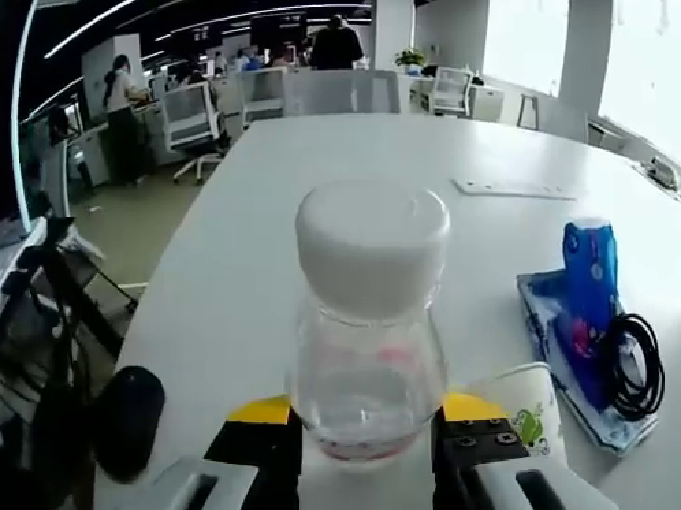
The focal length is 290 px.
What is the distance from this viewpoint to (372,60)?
451.6 centimetres

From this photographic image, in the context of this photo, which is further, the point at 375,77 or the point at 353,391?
the point at 375,77

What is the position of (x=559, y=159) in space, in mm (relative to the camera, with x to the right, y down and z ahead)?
(642, -299, 642)

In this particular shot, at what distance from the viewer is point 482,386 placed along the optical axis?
13.7 centimetres

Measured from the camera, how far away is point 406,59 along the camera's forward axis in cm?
294.3

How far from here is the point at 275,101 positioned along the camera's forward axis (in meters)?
2.184

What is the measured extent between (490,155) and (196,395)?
2.340ft

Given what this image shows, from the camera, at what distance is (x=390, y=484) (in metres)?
0.138

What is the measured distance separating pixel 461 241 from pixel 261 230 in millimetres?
249

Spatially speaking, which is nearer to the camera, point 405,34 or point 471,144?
point 471,144

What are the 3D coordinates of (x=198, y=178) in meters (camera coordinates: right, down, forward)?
(-1.307, -0.708, 2.368)

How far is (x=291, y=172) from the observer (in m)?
0.501

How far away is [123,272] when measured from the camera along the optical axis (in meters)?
1.512

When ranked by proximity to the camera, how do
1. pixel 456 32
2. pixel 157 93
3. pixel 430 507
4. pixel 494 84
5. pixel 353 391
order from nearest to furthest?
pixel 353 391 < pixel 430 507 < pixel 157 93 < pixel 494 84 < pixel 456 32

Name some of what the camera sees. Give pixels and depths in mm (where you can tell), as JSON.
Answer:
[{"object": "paper cup", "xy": [529, 409], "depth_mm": 117}, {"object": "clear white-capped bottle", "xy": [369, 341]}, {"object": "coiled black cable", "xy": [636, 368]}, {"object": "blue packet", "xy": [590, 272], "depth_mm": 201}, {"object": "blue pouch", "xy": [575, 368], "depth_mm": 173}, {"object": "white table", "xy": [317, 163], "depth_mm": 529}]

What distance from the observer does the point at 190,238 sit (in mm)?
356

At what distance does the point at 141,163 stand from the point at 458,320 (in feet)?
11.754

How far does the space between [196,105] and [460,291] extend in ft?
8.524
